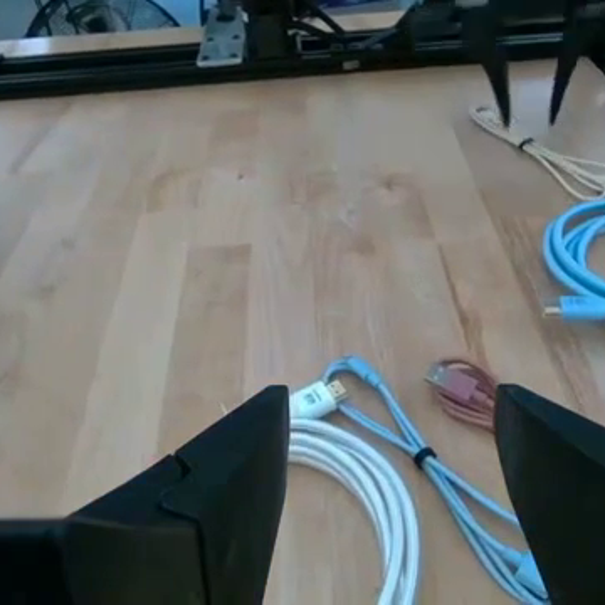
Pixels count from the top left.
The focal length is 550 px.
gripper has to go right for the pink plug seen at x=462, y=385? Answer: Yes
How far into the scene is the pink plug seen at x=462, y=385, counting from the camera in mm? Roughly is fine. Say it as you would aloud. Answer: Three hundred twelve millimetres
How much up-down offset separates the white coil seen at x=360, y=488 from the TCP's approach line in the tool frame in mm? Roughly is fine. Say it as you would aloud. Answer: Down by one hundred nineteen millimetres
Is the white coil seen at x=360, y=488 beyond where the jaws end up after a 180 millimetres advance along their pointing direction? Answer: No
